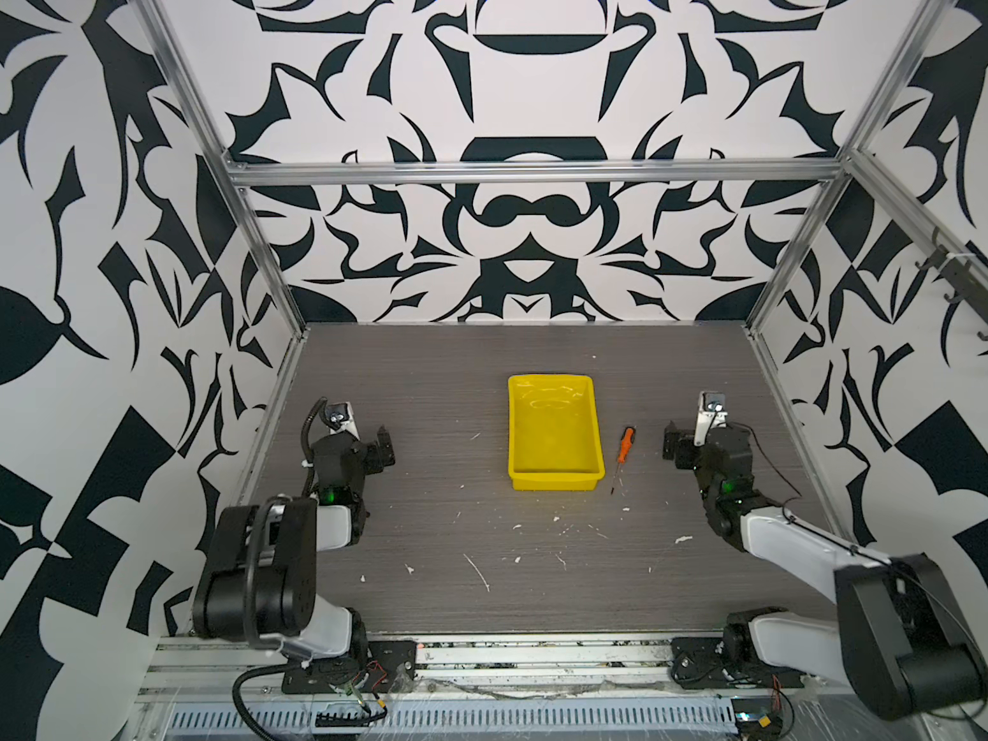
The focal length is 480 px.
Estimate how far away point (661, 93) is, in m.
0.86
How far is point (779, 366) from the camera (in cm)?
119.0
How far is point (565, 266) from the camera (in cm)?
115.6
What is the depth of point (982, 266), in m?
0.68
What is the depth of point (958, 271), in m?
0.69
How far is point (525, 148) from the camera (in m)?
0.93
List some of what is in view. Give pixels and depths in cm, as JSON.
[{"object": "orange handled screwdriver", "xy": [627, 438], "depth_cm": 100.1}, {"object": "white slotted cable duct", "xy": [208, 717], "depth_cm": 71.6}, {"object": "yellow plastic bin", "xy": [553, 430], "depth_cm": 104.5}, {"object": "green circuit board", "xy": [759, 718], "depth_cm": 71.7}]
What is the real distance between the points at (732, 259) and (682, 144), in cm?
32.9
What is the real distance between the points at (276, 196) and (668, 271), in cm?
89.2
